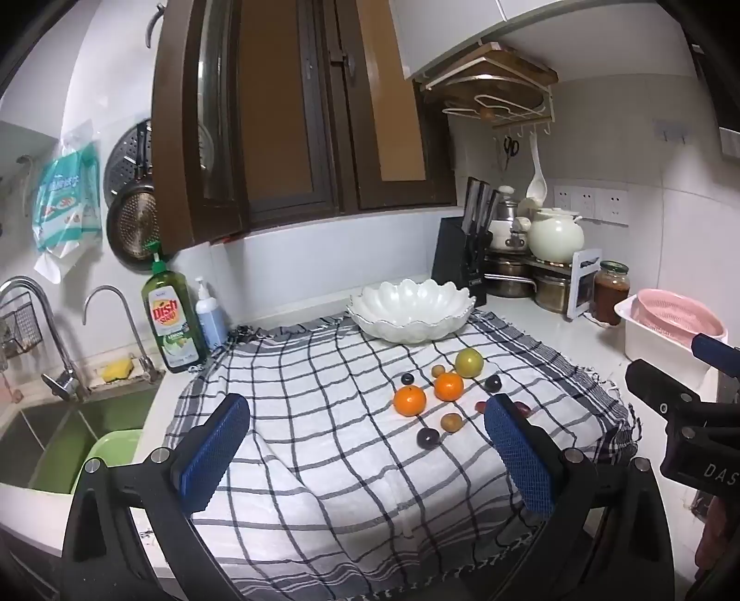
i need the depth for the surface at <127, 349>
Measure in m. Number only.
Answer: 0.579
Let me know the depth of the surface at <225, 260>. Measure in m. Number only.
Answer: 0.620
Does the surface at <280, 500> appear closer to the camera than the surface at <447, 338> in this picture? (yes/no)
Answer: Yes.
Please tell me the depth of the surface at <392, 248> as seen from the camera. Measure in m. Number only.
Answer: 0.781
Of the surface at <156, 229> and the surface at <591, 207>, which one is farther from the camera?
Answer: surface at <591, 207>
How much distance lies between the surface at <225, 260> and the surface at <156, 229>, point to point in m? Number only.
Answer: 0.194
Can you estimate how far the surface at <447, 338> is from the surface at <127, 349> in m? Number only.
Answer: 0.834
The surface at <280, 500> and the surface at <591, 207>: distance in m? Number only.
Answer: 0.926
